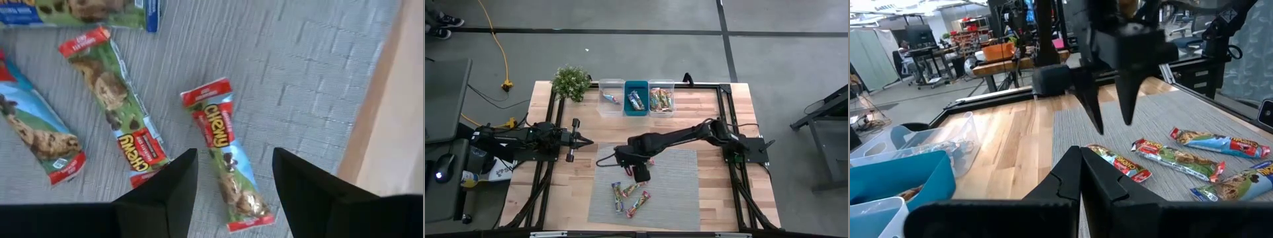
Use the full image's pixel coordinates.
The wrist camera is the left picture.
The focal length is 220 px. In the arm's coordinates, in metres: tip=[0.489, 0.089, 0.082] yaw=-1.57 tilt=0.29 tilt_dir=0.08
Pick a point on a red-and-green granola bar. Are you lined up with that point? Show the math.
Red-and-green granola bar: at (226, 154)
Going straight down, the gripper lands at: (229, 139)
Gap right in the picture ≈ -0.002 m
Gap up in the picture ≈ -0.012 m
Picture right, in the arm's axes = (cos(yaw), sin(yaw)) = (cos(-1.57), sin(-1.57)) = (0.001, -1.000)
Picture up, in the arm's axes = (-sin(yaw), cos(yaw)) = (1.000, 0.001)
Move = gap right × picture right + gap up × picture up = -0.002 × (0.001, -1.000) + (-0.012) × (1.000, 0.001) = (-0.012, 0.002) m
Target = tip + move = (0.489, 0.089) + (-0.012, 0.002) = (0.477, 0.091) m
Length of the move = √((-0.012)² + 0.002²) = 0.012 m
Lined up (within 0.02 m)? 0.012 < 0.02, so yes
